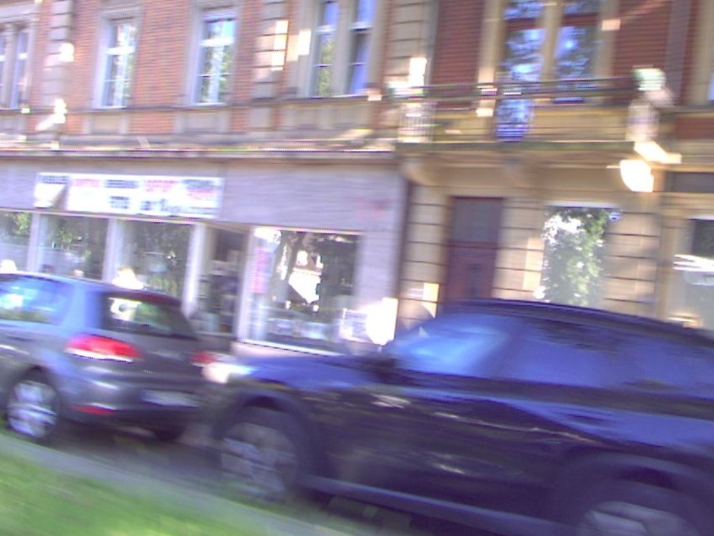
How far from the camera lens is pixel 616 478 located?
4749 millimetres

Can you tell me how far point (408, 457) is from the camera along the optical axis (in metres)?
5.20

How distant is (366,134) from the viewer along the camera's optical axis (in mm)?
15603

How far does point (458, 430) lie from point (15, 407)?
4267 mm

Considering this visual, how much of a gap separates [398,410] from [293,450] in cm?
84

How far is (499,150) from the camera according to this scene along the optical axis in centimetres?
1304

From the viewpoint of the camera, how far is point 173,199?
18364 mm

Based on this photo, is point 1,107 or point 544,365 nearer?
point 544,365

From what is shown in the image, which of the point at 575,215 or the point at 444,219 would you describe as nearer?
the point at 575,215

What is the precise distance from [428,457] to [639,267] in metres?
8.40

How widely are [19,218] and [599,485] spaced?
21840mm

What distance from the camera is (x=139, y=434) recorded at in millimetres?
8812

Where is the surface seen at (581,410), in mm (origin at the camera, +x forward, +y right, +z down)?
(4668, 1298, 790)

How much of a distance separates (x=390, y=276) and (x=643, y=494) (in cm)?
1062

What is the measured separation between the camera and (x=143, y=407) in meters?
7.31

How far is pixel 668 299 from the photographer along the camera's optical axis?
12317 millimetres

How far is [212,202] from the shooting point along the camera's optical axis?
17691 mm

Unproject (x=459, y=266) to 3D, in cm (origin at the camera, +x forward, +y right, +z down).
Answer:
(1466, 182, -2)

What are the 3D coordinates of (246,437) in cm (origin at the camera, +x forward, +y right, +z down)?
(593, -78, 116)

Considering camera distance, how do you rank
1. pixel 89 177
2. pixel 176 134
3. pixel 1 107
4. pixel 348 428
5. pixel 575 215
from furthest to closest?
pixel 1 107 > pixel 89 177 > pixel 176 134 > pixel 575 215 > pixel 348 428

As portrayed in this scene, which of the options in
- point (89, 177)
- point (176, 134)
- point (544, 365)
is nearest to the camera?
point (544, 365)

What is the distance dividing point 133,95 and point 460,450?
1658 centimetres

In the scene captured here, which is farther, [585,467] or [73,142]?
[73,142]
